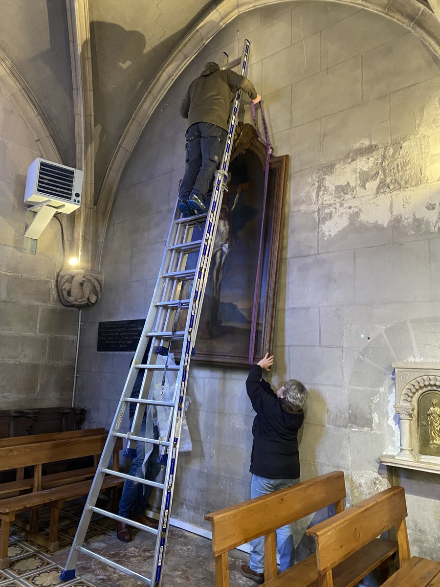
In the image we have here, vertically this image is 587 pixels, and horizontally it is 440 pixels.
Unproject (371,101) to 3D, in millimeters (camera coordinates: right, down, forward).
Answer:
(1159, -1474, 3367)

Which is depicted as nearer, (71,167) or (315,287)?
(315,287)

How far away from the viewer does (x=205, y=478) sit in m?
3.76

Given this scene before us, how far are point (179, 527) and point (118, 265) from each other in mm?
2818

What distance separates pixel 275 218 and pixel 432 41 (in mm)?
1655

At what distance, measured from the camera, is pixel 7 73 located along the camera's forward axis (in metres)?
4.93

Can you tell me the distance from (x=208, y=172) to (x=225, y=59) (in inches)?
64.4

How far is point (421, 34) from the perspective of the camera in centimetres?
320

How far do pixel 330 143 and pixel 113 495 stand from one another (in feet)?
11.9

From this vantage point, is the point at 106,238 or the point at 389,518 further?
the point at 106,238

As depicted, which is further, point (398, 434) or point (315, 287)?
point (315, 287)

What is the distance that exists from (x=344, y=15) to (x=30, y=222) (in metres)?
3.77

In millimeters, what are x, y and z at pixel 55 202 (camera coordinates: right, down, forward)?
(-1759, -978, 4715)

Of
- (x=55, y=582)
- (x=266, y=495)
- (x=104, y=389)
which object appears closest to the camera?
(x=266, y=495)

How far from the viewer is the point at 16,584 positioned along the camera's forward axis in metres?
2.81

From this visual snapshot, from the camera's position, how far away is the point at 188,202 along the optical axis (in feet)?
11.3

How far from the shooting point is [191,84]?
4031mm

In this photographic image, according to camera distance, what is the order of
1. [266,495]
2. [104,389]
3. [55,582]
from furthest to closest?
[104,389] → [55,582] → [266,495]

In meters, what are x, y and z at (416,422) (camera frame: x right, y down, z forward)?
(1.24, 0.81, 2.77)

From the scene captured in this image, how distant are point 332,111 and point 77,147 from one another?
3.01 metres

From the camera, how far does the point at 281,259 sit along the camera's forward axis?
3.64 m

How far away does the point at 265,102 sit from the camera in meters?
4.05

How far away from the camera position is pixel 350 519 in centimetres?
212
